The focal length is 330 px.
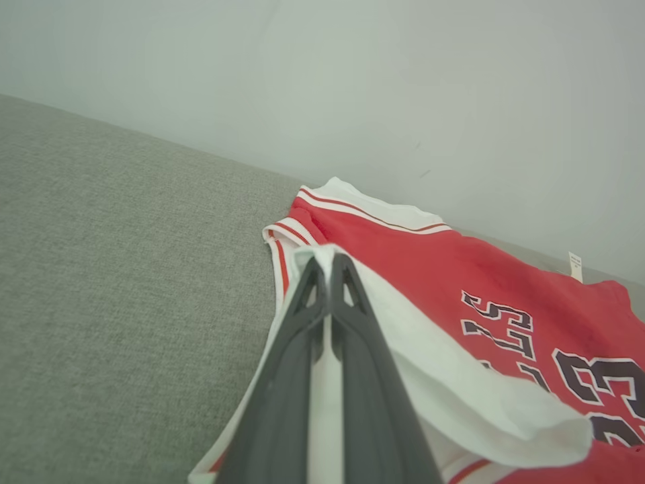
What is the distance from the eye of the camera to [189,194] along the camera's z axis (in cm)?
24.2

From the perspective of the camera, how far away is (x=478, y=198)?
1.726 feet

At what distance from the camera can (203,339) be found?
5.97 inches

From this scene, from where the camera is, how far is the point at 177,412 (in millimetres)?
124

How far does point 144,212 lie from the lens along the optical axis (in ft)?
0.682

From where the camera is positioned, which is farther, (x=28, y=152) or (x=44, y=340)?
(x=28, y=152)

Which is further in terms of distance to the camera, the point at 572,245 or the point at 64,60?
the point at 572,245

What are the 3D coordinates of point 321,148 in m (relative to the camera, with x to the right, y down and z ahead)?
(-0.001, -0.135, 0.472)

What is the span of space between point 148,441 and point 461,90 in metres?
0.492

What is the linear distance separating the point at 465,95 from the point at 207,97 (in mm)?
342

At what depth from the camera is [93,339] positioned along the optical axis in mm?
135

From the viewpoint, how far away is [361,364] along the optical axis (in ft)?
0.223

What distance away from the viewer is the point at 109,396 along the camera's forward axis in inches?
4.74

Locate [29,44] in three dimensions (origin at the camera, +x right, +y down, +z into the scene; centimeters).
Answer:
(-35.5, -24.0, 38.3)

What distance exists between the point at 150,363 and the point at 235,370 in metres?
0.036

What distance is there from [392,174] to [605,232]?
16.77 inches

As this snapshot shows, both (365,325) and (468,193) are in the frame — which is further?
(468,193)

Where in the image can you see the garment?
(404, 336)
